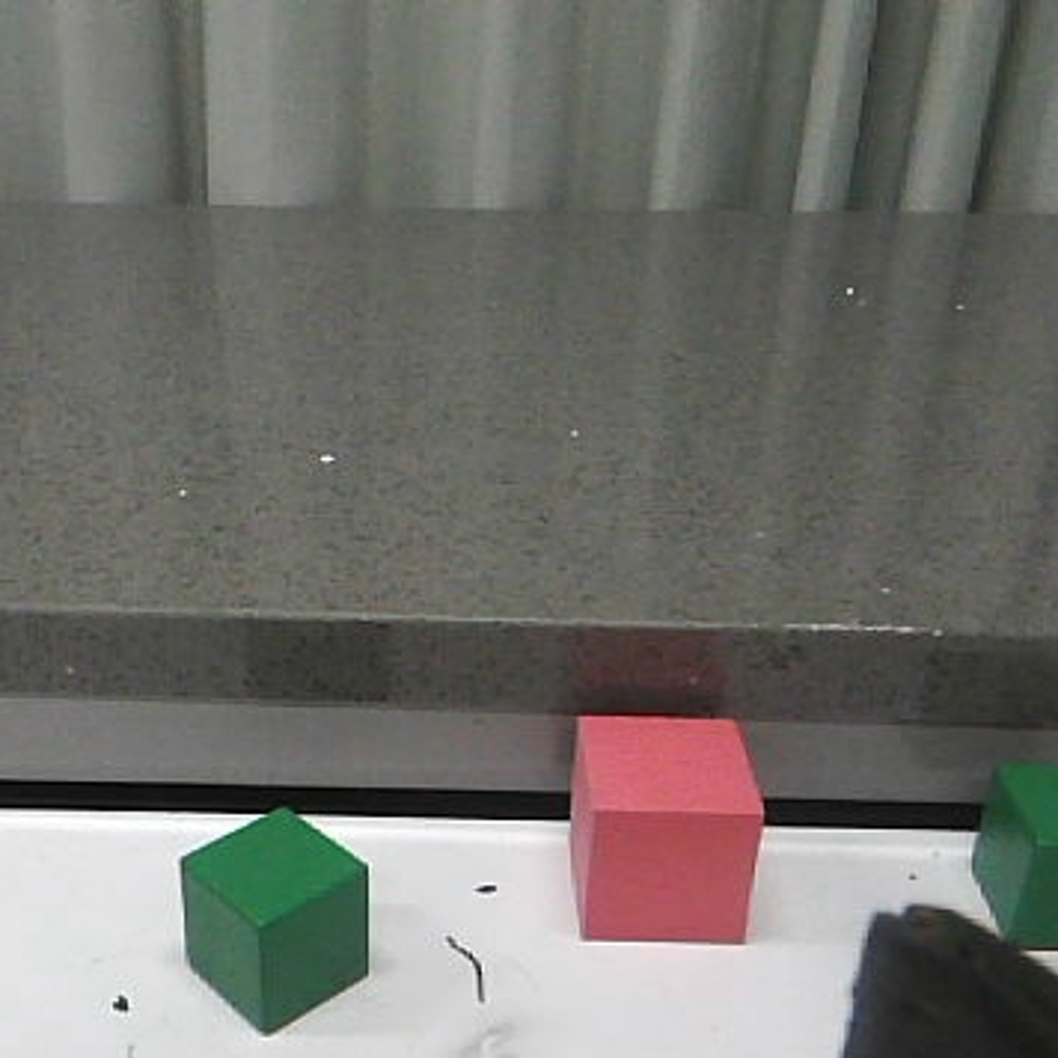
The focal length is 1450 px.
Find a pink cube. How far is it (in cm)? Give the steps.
Pixel: (667, 803)
Edge pixels: (667, 717), (667, 940)
Span in the image = 940 - 717 = 223 px
Real span ≈ 8.2 cm
Distance from the camera = focal length * real span / span in the image = 1450 * 8.2 / 223 = 53.3 cm
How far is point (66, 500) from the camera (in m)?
0.644
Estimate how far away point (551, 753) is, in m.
0.582
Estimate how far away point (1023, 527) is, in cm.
61.6
